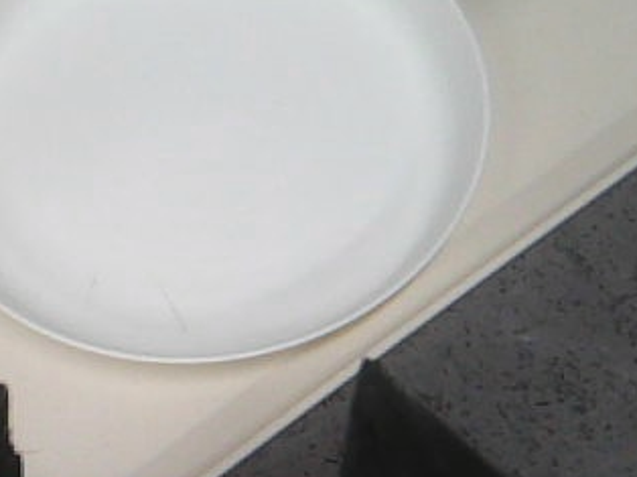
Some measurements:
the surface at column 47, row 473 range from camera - 271 millimeters
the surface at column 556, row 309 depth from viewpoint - 302 millimeters
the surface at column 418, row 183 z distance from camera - 318 millimeters
